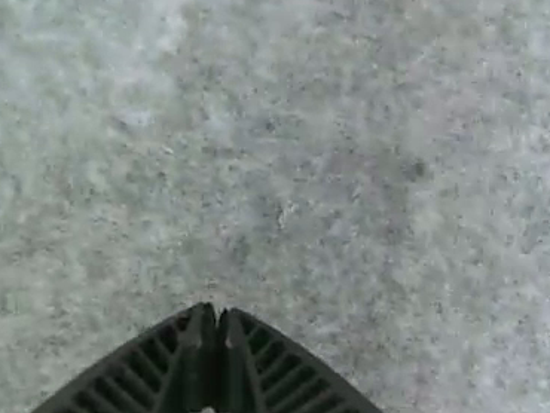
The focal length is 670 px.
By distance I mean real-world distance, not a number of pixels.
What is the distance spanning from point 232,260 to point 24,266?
0.147 feet

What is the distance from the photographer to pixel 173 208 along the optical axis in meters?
0.149

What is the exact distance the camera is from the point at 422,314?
0.517 feet

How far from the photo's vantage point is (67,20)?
149 millimetres

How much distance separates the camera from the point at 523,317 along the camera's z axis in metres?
0.162

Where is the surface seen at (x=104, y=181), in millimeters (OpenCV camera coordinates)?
(-37, -5, 146)

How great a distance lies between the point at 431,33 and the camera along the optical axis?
16.6 cm

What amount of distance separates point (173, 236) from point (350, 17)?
68mm

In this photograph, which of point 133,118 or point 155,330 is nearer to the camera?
point 155,330

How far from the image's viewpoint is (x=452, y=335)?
0.158m

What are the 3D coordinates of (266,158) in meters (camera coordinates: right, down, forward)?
(-0.002, -0.011, 0.155)

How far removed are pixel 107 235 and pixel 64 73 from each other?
1.46 inches

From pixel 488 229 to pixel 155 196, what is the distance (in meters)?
0.079

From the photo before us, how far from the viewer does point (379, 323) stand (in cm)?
15.5

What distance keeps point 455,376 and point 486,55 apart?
77 millimetres

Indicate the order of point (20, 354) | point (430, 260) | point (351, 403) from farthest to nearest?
1. point (430, 260)
2. point (20, 354)
3. point (351, 403)

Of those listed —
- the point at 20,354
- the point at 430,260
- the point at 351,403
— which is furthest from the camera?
the point at 430,260

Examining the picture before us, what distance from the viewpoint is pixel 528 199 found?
0.545ft

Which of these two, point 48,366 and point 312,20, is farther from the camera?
point 312,20

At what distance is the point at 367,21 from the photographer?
164 mm

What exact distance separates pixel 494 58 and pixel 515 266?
5.1cm

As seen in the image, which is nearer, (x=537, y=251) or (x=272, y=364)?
(x=272, y=364)

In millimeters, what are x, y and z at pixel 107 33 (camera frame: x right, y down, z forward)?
(-38, -39, 150)
